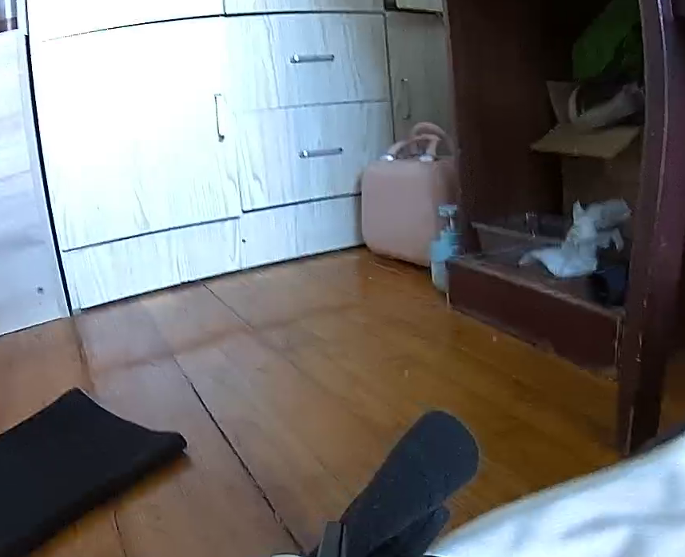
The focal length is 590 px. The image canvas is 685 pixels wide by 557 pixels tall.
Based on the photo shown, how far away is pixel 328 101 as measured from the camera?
4.019 feet

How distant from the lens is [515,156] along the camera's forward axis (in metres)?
0.90

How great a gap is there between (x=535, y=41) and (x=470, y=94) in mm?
162

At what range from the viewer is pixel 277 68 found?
1.17 m

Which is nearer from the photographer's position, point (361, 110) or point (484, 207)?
point (484, 207)

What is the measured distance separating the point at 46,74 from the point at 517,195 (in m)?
0.88

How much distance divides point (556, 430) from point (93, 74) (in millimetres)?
1002

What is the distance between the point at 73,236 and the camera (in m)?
1.07

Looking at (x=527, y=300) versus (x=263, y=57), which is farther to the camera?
(x=263, y=57)

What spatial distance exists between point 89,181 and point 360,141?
22.53 inches

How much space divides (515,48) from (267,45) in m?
0.52

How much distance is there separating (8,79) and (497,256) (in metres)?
0.93

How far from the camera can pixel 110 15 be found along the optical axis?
1009 millimetres

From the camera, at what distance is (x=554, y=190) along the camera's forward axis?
3.079ft

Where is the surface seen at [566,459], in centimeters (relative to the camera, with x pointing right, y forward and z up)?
(21.0, 50.5, -16.3)

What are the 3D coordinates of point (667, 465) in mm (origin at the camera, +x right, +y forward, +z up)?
(149, 231, -79)

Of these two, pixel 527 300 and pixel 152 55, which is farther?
pixel 152 55

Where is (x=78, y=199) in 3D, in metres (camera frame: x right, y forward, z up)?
(-0.505, 1.065, 0.170)

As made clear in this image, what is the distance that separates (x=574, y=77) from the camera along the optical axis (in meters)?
0.89

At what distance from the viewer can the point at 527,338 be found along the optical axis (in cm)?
77.4

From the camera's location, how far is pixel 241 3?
1.10 meters
